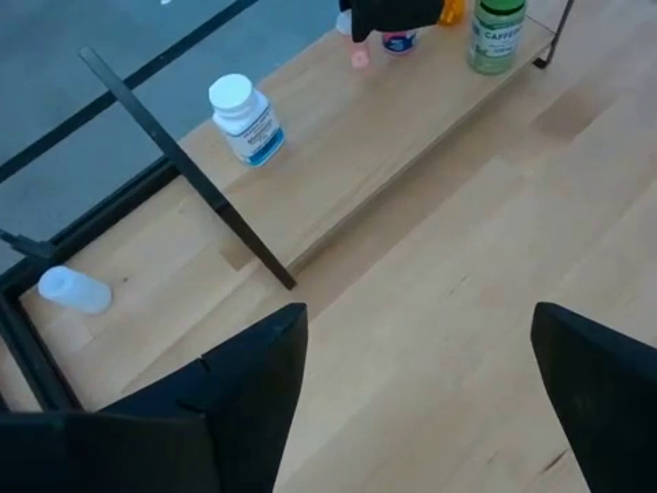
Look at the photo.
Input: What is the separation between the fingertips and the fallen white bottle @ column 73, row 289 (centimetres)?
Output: 42.5
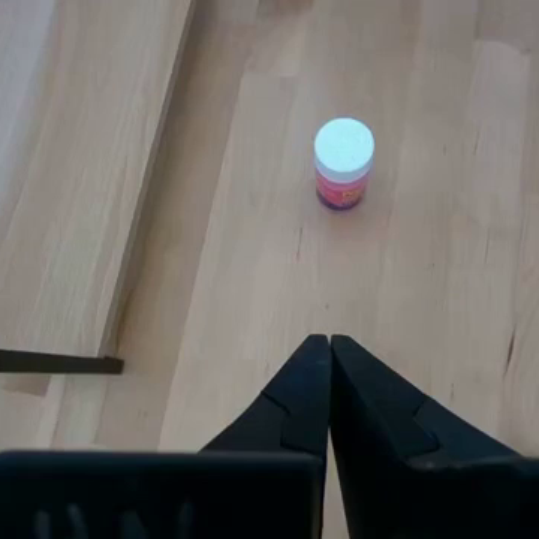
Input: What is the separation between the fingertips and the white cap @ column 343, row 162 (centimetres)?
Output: 22.6
